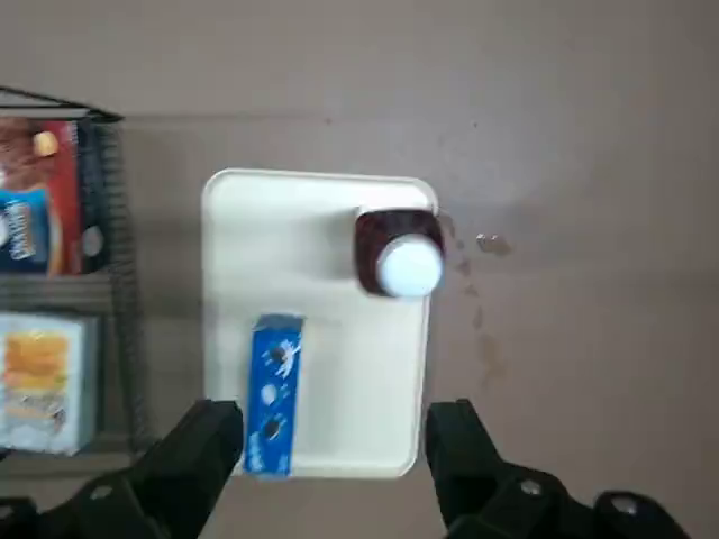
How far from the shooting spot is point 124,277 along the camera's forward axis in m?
0.509

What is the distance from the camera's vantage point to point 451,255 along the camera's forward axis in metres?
0.521

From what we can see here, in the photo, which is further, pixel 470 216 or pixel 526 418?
pixel 526 418

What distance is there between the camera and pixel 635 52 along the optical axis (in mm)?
489

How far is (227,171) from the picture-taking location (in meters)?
0.492

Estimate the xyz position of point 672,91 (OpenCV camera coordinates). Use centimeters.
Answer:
(35.8, -21.1, 49.8)

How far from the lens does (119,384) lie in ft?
1.748

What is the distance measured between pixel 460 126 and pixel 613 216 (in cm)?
21.8

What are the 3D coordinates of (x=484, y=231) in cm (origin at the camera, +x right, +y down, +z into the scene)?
(14.5, -5.0, 51.8)

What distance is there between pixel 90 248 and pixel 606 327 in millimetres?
610

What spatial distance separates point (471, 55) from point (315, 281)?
0.311m

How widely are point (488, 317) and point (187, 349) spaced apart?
14.63 inches

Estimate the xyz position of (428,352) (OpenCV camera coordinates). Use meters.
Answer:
(0.082, 0.097, 0.542)

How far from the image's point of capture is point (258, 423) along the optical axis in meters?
0.482

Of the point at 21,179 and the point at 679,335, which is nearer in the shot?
the point at 21,179

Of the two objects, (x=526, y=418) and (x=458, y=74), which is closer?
(x=458, y=74)

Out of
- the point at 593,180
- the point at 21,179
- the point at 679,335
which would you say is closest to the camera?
the point at 21,179

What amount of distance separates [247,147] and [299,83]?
91 millimetres

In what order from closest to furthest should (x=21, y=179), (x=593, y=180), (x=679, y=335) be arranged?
(x=21, y=179)
(x=593, y=180)
(x=679, y=335)

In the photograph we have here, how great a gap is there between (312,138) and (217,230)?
0.502 feet

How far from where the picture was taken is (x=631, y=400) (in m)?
0.566

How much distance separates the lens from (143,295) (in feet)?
1.689

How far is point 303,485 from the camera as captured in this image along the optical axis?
568mm
